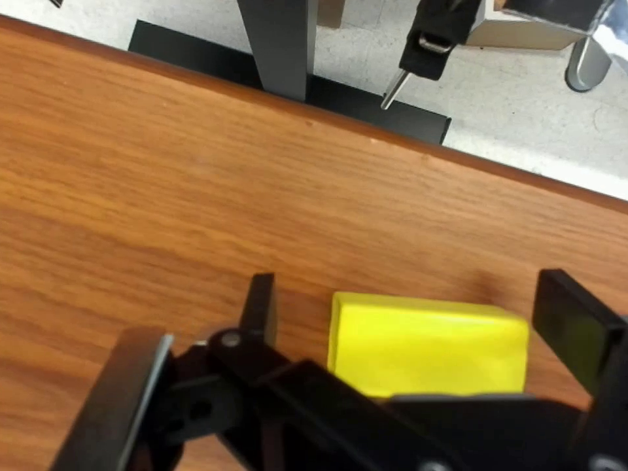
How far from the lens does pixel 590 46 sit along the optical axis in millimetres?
925

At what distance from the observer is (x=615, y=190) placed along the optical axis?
0.967m

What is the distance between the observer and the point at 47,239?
0.182 metres

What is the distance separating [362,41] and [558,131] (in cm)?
43.7

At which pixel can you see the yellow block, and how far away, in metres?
(431,347), 0.156 metres

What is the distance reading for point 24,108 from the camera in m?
0.180

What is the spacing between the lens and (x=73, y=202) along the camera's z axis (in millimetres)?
182

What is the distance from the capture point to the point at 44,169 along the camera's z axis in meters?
0.181

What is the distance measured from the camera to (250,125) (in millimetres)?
180

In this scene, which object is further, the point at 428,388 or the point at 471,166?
the point at 471,166

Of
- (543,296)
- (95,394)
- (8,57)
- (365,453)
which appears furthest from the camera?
(8,57)

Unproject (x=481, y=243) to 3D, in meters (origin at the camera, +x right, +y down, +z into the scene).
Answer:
(0.064, 0.003, 0.182)

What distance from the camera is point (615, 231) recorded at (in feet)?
0.598

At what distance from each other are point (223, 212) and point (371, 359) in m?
0.076

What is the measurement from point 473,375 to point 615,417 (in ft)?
0.262

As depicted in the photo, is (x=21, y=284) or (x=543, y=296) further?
(x=21, y=284)

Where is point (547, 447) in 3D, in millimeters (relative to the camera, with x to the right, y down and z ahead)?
(40, 37, 82)

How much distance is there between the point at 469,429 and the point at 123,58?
17.0 centimetres
